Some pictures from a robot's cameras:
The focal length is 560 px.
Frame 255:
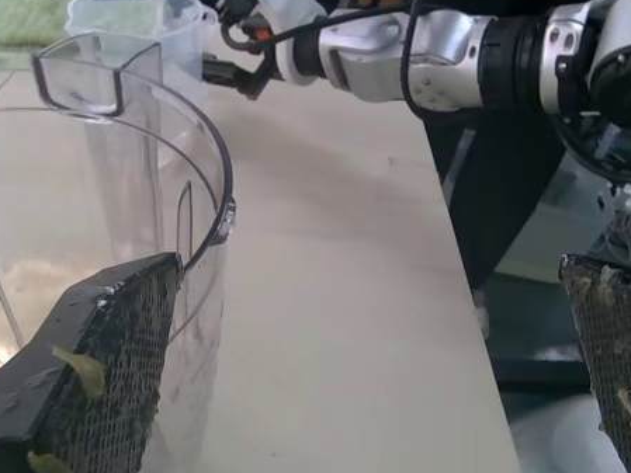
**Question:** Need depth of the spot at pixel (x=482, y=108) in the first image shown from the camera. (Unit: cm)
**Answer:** 37.3

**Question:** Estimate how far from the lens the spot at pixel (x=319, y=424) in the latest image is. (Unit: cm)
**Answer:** 29.0

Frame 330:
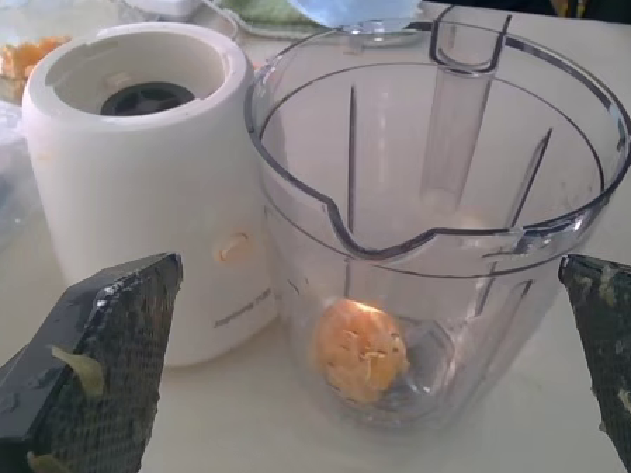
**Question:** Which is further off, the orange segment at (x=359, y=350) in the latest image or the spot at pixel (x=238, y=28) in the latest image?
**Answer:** spot at pixel (x=238, y=28) in the latest image

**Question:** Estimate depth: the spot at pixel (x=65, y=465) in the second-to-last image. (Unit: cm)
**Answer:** 6.0

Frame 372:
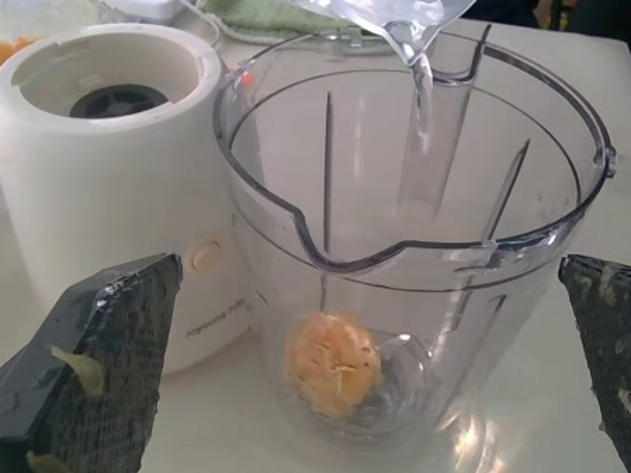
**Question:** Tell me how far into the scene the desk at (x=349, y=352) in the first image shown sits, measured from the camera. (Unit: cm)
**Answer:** 32.7

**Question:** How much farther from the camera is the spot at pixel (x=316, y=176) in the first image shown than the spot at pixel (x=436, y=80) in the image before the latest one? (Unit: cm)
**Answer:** 21.1

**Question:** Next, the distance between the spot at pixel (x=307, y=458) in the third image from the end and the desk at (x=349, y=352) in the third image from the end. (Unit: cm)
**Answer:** 7.1

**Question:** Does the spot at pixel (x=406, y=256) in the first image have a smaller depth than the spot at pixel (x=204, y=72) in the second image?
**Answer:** no

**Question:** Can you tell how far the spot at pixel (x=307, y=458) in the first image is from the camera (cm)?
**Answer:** 27.5

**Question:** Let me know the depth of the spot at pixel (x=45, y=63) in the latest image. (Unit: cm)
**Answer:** 25.9

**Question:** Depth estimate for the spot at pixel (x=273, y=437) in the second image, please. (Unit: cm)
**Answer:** 28.7

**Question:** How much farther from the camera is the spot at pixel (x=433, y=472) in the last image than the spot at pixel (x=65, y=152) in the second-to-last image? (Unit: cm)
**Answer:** 4.6

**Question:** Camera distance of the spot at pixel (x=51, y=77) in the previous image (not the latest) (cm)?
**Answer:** 25.3

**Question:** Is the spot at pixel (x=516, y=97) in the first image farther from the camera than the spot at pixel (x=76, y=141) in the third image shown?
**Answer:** yes

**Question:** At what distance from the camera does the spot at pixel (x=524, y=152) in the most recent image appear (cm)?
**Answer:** 21.1

